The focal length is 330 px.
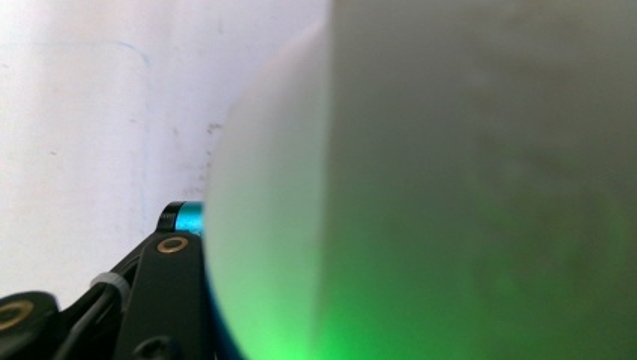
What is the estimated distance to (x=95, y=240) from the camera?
26.5 centimetres

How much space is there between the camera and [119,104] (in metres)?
0.286

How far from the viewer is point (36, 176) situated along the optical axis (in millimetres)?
272

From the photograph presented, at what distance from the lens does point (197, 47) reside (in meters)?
0.298

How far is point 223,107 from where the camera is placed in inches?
11.35

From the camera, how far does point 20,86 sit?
0.286 metres

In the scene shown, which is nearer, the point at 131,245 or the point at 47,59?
the point at 131,245

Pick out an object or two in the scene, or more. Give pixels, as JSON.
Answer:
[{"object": "pale cap", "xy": [451, 186]}]

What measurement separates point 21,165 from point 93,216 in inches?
3.07

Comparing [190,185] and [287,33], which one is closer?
[190,185]

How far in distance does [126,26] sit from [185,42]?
0.188ft

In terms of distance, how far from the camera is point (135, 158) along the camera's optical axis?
10.94 inches

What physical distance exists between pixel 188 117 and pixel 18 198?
153mm

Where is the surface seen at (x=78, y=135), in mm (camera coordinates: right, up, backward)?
(-206, 38, -280)

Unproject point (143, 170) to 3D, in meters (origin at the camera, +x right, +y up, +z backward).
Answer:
(-0.148, 0.008, -0.276)

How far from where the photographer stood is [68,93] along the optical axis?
286 millimetres

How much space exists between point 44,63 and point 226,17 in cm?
16.7
